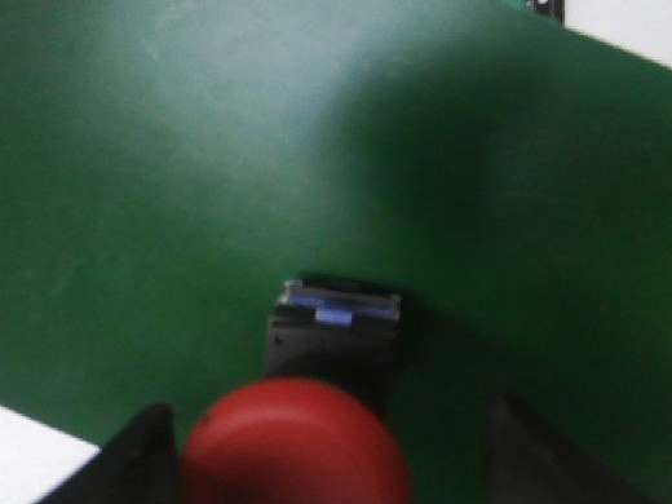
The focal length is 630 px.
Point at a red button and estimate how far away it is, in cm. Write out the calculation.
Pixel: (295, 489)
Opposite edges: (180, 489), (409, 489)
Apparent size = 409 - 180 = 229 px
Real size ≈ 3.8 cm
Depth = focal length * real size / apparent size = 630 * 3.8 / 229 = 10.5 cm
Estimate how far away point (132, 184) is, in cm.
17.1
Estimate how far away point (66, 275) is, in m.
0.179
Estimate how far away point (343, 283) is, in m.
0.167
